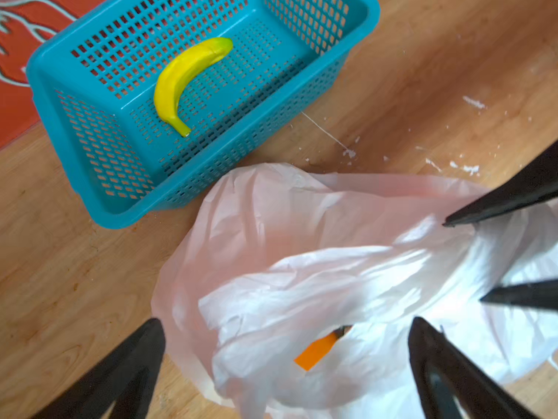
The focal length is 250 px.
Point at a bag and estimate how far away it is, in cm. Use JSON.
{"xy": [304, 254], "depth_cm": 12.7}
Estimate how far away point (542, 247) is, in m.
0.12
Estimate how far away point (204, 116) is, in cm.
36.8
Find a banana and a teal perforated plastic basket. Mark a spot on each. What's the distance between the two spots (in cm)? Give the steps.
Banana: at (202, 55), depth ≈ 36.7 cm
Teal perforated plastic basket: at (294, 23), depth ≈ 37.1 cm
Difference across the image ≈ 14.3 cm
Depth difference = 37.1 − 36.7 = 0.4 cm
Straight-line distance = √(difference across the image² + depth difference²) = √(14.3² + 0.4²) = 14.3 cm
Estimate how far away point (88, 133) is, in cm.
29.7
